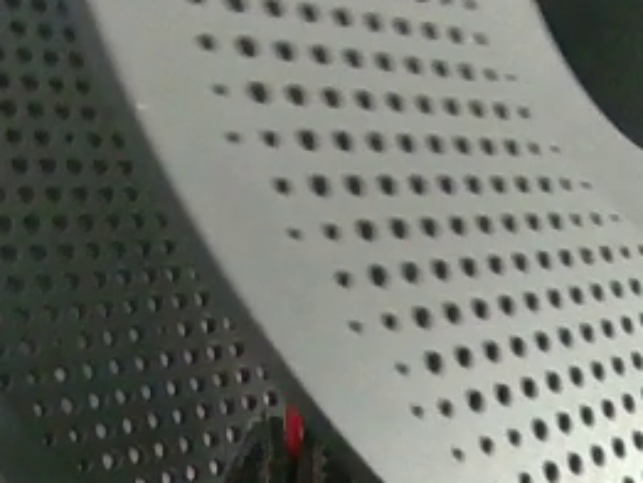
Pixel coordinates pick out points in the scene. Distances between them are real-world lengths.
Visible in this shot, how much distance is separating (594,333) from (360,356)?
0.040 meters

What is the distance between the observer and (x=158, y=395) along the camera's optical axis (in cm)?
16.1

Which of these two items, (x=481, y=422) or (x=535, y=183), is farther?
(x=535, y=183)

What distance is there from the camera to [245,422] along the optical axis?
0.547 ft

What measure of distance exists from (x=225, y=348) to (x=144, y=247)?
23 millimetres

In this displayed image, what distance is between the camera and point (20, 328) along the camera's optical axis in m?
0.150

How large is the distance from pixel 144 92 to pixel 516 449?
0.170 feet

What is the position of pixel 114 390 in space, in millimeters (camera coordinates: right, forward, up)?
(-34, 157, -25)

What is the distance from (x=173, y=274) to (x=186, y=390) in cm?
2.1

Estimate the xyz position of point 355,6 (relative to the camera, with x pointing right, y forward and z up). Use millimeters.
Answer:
(4, 106, 25)

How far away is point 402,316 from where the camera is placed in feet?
0.312

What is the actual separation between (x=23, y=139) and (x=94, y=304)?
0.094 feet

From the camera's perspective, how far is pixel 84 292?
6.20 inches

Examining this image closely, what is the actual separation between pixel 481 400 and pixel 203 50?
0.146ft

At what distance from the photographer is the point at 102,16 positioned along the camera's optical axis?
3.23 inches

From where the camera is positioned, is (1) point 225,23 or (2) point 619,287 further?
(2) point 619,287

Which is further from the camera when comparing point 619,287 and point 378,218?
point 619,287

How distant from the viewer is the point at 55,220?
159 mm

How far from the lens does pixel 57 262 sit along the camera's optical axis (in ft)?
0.511

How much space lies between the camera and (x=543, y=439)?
0.339 feet

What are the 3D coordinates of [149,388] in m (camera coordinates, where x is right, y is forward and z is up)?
(-0.029, 0.161, -0.025)
